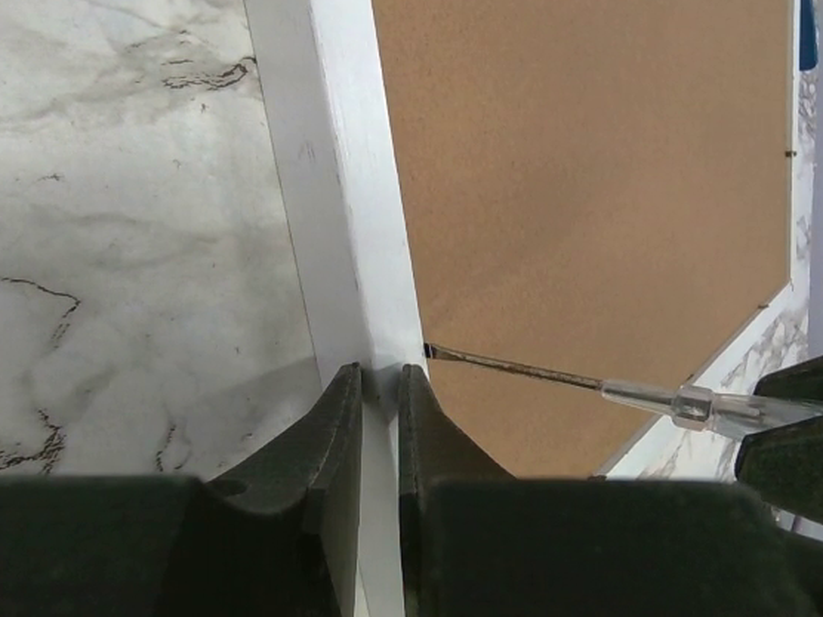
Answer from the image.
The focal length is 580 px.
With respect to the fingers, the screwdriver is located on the right.
